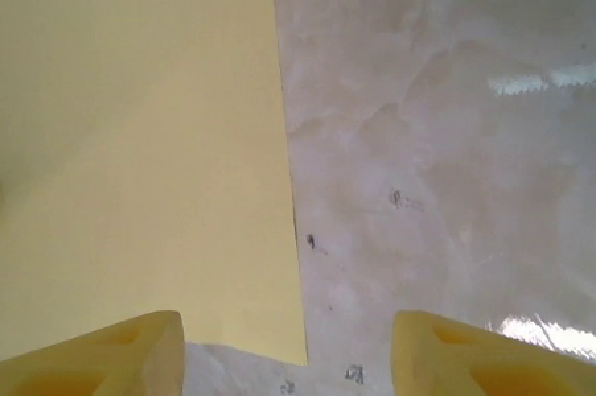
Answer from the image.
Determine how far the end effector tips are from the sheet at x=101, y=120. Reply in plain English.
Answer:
Straight-line range from the fingertips to the sheet at x=101, y=120: 161 mm.
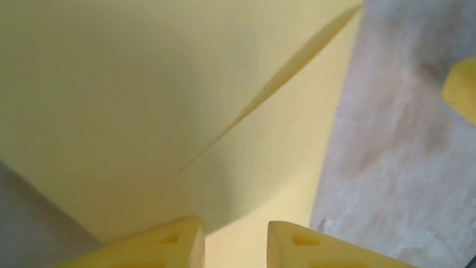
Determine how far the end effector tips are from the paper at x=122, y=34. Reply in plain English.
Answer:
Straight-line range from the fingertips to the paper at x=122, y=34: 55 mm.
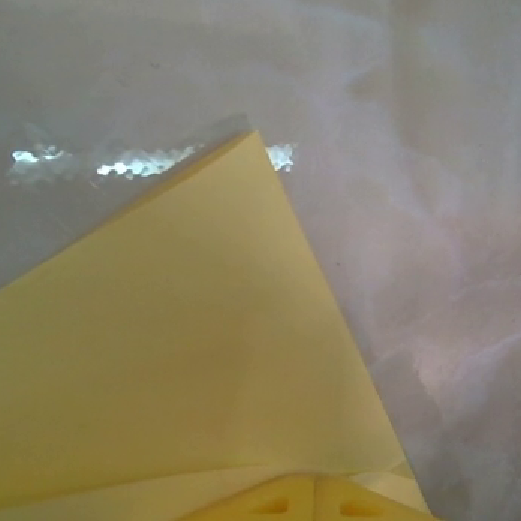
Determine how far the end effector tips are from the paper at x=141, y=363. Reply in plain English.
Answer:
Straight-line range from the fingertips to the paper at x=141, y=363: 42 mm.
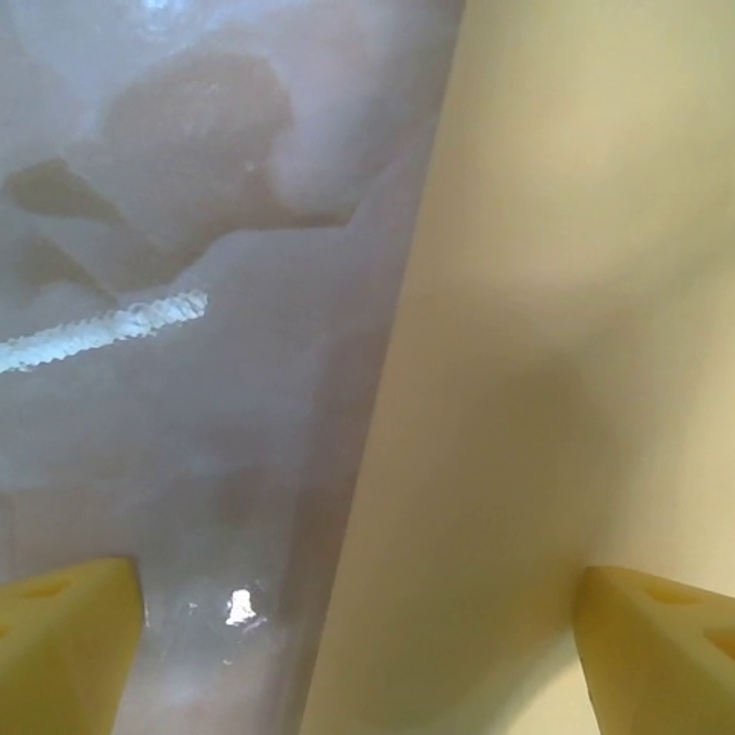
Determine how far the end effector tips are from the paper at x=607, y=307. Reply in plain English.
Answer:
Straight-line range from the fingertips to the paper at x=607, y=307: 58 mm.
